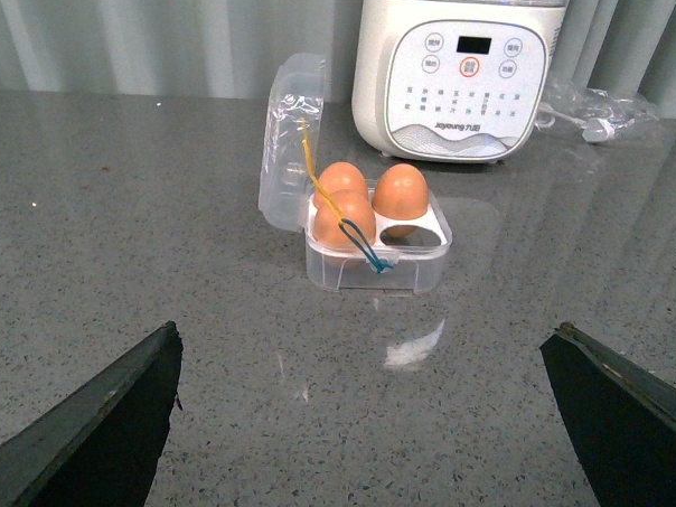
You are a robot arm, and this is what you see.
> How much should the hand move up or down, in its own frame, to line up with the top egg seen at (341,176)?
2.0 inches down
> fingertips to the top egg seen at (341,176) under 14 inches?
Yes
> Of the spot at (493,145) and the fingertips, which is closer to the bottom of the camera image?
The fingertips
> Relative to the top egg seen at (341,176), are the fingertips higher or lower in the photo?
Lower
